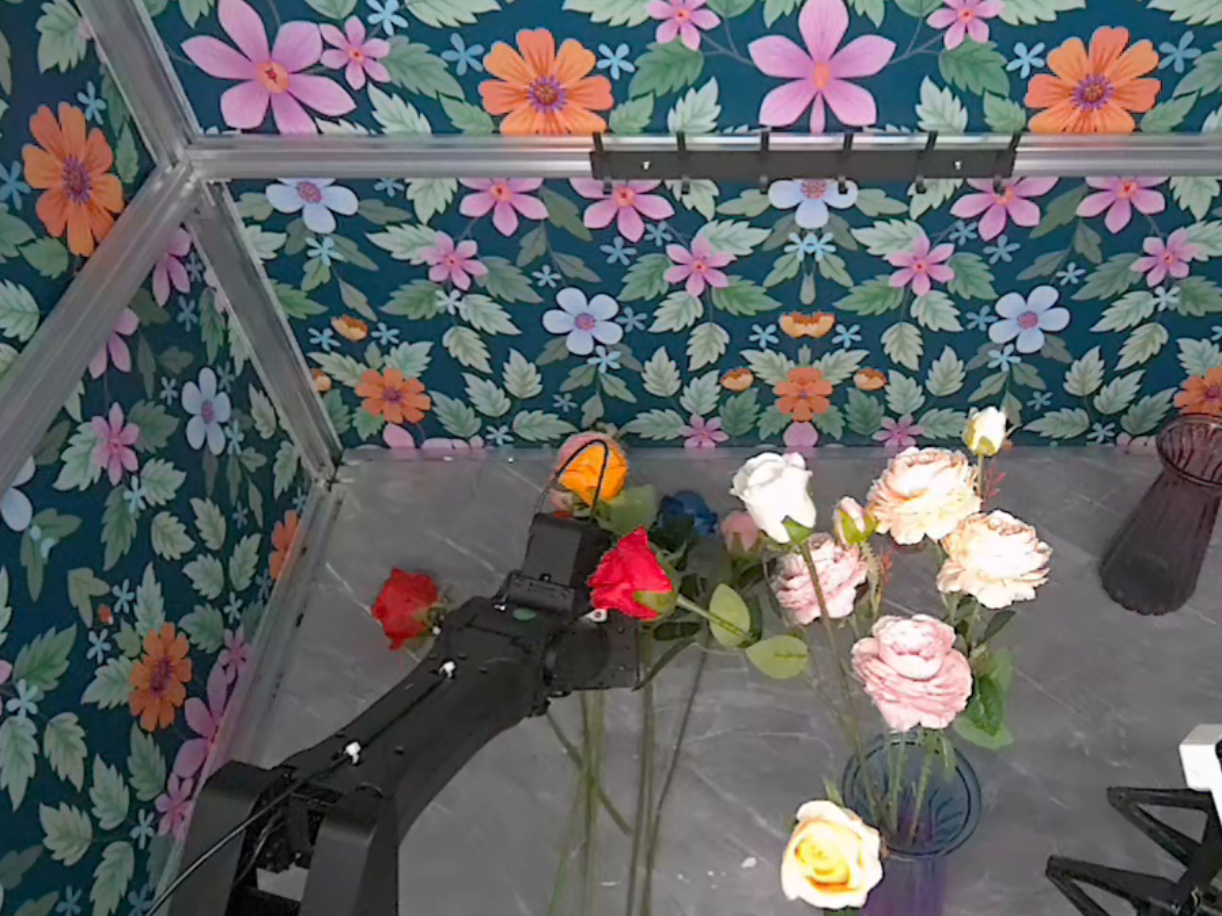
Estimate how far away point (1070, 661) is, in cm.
104.1
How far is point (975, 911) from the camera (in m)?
0.875
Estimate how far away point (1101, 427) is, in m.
1.234
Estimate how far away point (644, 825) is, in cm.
91.9
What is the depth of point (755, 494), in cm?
61.7
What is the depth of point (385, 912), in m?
0.482
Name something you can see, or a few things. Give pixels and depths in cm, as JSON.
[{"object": "dark purple glass vase", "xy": [1154, 563], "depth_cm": 107.8}]
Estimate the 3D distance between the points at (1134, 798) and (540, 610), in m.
0.414
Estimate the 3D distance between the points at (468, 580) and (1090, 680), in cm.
67.5
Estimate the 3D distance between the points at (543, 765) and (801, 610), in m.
0.402
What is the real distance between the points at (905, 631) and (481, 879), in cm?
48.4
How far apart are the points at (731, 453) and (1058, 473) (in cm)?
40.3
